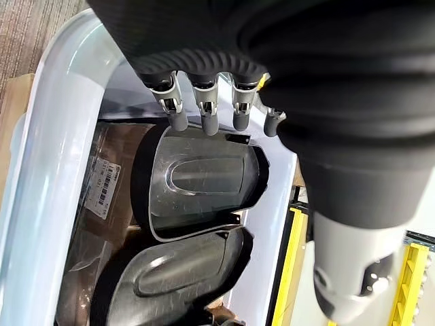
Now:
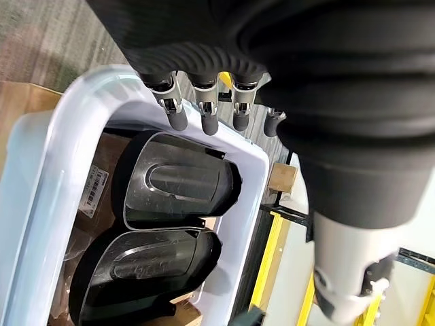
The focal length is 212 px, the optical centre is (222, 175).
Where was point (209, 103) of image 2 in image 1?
on the gripper
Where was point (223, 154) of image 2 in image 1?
[247, 138]
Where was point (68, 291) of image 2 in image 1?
[86, 305]
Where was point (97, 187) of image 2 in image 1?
[109, 184]
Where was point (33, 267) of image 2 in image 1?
[19, 289]
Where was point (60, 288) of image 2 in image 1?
[74, 302]
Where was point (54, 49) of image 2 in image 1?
hidden
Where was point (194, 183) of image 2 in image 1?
[218, 175]
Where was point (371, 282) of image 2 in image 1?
on the gripper
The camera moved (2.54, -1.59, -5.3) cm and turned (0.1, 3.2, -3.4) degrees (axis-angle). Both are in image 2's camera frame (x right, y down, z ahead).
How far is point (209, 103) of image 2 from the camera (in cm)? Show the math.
In image 1: it moves with the camera, so can't triangulate
Depth by eye ≈ 15.7 cm
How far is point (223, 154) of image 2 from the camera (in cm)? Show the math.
In image 1: (247, 138)
Lens distortion: small
Corrected for the turn = (247, 138) rotated by (-0.1, -3.2, 3.4) degrees = (237, 140)
Disparity in x = 237 − 223 = 14 px
Pixels from centre = 237 − 222 = 15 px
Depth = (focal length × move right − pixels from centre × move ahead) / disparity = (212 × 2.54 − 15 × (-5.3)) / 14 = (538.48 − (-79.5)) / 14 = 617.98 / 14 = 44.1 cm
